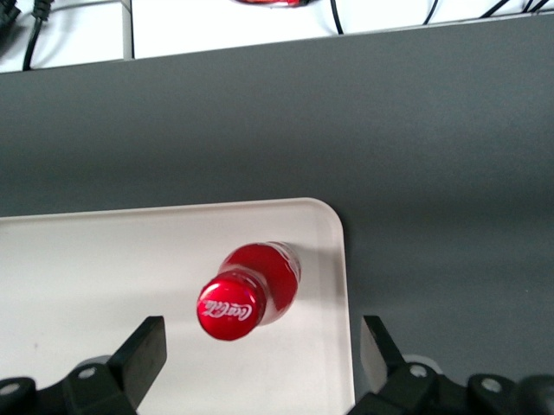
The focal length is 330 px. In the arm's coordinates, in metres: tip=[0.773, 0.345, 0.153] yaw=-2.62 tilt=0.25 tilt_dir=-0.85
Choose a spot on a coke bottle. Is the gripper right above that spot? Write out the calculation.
Coke bottle: at (248, 290)
Spot straight below the gripper: (260, 322)
Offset right in the picture ≈ -0.004 m
Offset up in the picture ≈ 0.016 m
Picture right, in the arm's axes = (cos(yaw), sin(yaw)) = (cos(-2.62), sin(-2.62)) = (-0.867, -0.498)
Picture up, in the arm's axes = (-sin(yaw), cos(yaw)) = (0.498, -0.867)
Move = offset right × picture right + offset up × picture up = -0.004 × (-0.867, -0.498) + 0.016 × (0.498, -0.867) = (0.011, -0.012) m
Target = tip + move = (0.773, 0.345) + (0.011, -0.012) = (0.784, 0.333) m
Distance to move = √(0.011² + (-0.012)²) = 0.016 m
Lined up (within 0.02 m)? 0.016 < 0.02, so yes
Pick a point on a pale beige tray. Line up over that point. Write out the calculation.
Pale beige tray: at (103, 268)
Spot straight below the gripper: (260, 322)
Offset right in the picture ≈ -0.177 m
Offset up in the picture ≈ 0.015 m
Picture right, in the arm's axes = (cos(yaw), sin(yaw)) = (cos(-2.62), sin(-2.62)) = (-0.867, -0.498)
Picture up, in the arm's axes = (-sin(yaw), cos(yaw)) = (0.498, -0.867)
Move = offset right × picture right + offset up × picture up = -0.177 × (-0.867, -0.498) + 0.015 × (0.498, -0.867) = (0.161, 0.075) m
Target = tip + move = (0.773, 0.345) + (0.161, 0.075) = (0.934, 0.420) m
Distance to move = √(0.161² + 0.075²) = 0.178 m
Lined up already (within 0.02 m)? 0.178 ≥ 0.02, so no
